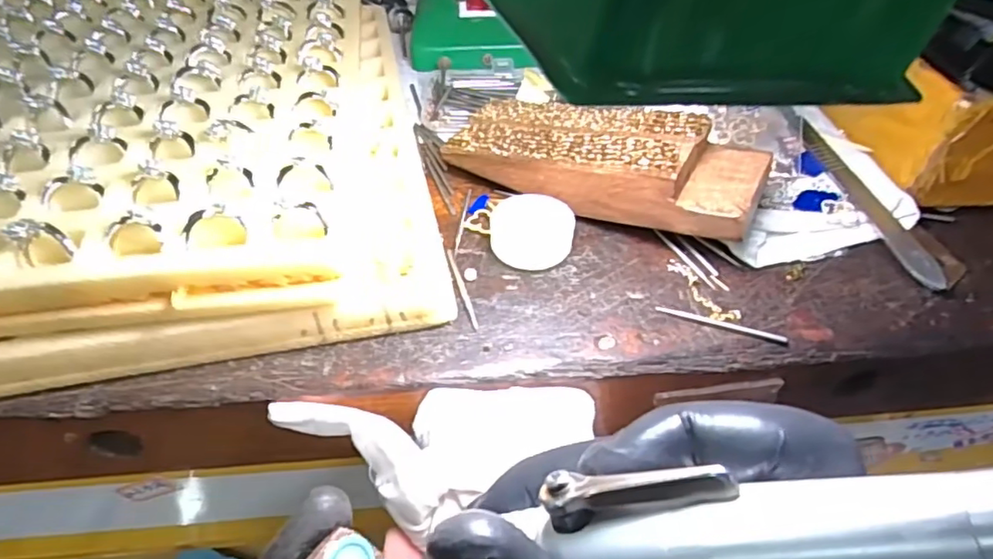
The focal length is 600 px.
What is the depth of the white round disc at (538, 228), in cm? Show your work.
Edges: (489, 232), (575, 232)
True size ≈ 3.4 cm
Size in the image = 575 − 489 = 86 px
Distance from the camera = focal length × true size / size in the image = 600 × 3.4 / 86 = 23.7 cm
